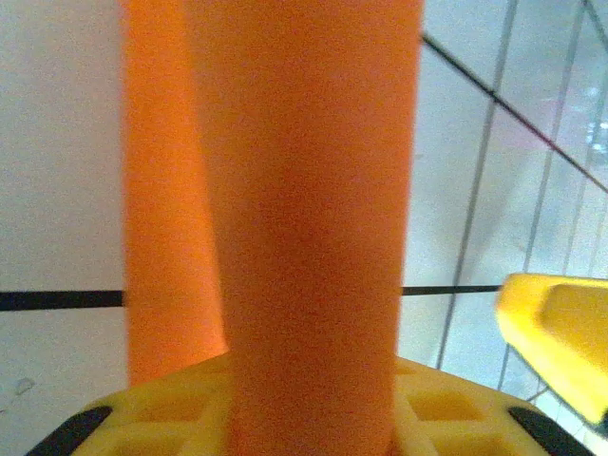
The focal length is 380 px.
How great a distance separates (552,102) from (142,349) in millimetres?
276

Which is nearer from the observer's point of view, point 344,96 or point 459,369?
point 344,96

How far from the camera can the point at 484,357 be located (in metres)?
0.238

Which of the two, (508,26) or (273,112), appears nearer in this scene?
(273,112)

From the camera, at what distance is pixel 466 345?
216 millimetres

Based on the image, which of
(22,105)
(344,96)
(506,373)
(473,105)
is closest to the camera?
(344,96)

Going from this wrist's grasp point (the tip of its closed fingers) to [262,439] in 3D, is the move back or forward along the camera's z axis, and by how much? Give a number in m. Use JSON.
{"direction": "back", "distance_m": 0.044}

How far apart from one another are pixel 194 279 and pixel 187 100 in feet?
0.142

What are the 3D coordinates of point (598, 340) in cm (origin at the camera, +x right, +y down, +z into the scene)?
(9.8, 3.6, 12.3)

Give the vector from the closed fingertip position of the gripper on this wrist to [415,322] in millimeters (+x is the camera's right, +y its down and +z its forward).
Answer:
(51, 9, 80)

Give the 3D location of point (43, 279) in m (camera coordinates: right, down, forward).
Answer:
(-0.052, 0.010, 0.075)

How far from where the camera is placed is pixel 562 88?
0.826ft

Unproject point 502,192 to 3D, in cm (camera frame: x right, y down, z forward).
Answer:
(11.4, -2.2, 21.3)

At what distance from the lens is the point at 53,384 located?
3.12 inches

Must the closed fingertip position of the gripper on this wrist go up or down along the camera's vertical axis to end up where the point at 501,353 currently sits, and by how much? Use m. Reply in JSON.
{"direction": "down", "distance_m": 0.050}

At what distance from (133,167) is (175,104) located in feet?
0.056

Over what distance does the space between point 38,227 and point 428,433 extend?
79mm

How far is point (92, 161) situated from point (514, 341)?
0.534ft

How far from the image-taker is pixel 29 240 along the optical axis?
2.86 inches

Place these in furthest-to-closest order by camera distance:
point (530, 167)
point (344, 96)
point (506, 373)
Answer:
point (506, 373)
point (530, 167)
point (344, 96)

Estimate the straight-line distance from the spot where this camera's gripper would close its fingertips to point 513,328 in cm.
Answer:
9.8

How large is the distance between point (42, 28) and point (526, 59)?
0.747ft

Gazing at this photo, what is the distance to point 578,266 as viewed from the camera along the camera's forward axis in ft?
1.169

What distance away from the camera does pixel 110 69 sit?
77 millimetres

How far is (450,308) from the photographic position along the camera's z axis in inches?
7.67

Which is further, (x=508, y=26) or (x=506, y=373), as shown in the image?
(x=506, y=373)

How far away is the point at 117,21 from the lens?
0.250 ft
